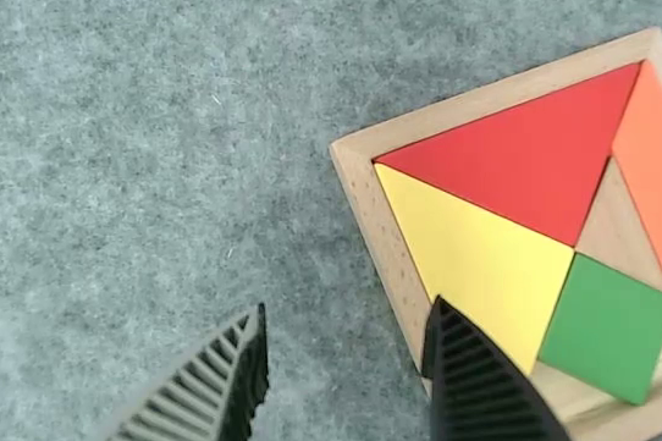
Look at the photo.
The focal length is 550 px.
I'm wondering whether the green square is less wide than 2 centimetres.
A) No
B) Yes
A
I'm wondering how far the green square at pixel (610, 323) is from the red triangle at pixel (524, 154).
A) 3.0 centimetres
B) 5.5 centimetres
B
